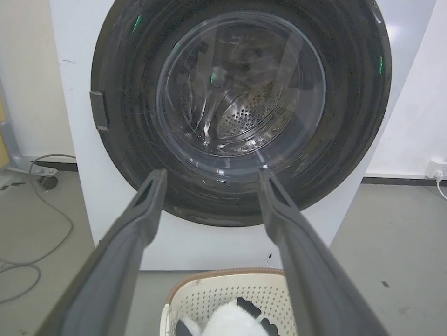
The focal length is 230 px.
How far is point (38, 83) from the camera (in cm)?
85.3
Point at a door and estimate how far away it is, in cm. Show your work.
Position in the image: (348, 117)
Endpoints: (93, 113), (384, 113)
Span in pixels = 384 - 93 = 291 px
True span ~ 48.9 cm
Depth = focal length * true span / span in pixels = 230 * 48.9 / 291 = 38.6 cm
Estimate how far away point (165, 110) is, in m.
0.43
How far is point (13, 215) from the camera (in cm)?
77.8
